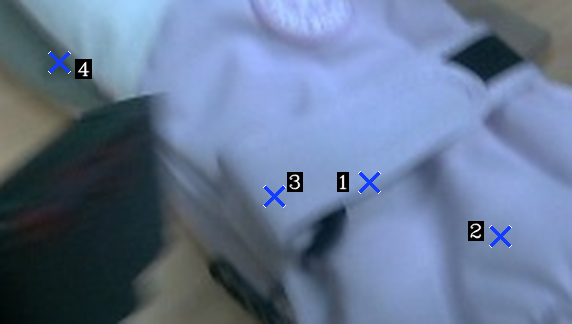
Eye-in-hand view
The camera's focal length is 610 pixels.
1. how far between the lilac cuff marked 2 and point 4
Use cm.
16.5 cm
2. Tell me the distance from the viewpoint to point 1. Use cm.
13.3 cm
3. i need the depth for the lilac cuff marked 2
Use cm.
13.0 cm
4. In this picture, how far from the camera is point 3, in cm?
13.1 cm
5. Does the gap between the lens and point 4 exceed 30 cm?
Nope
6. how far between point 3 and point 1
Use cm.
2.1 cm
